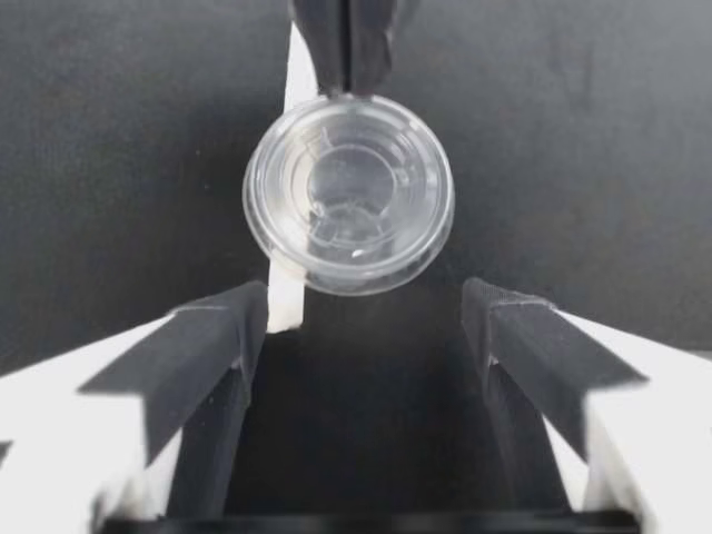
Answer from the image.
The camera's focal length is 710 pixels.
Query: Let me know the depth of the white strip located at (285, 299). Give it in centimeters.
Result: 17.5 cm
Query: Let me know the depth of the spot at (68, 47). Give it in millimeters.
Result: 195 mm
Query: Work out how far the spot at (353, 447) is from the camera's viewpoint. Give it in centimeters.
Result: 16.5 cm
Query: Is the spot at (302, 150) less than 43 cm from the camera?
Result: Yes
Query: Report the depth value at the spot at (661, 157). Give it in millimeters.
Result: 198 mm
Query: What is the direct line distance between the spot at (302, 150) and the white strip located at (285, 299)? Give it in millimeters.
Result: 37 mm
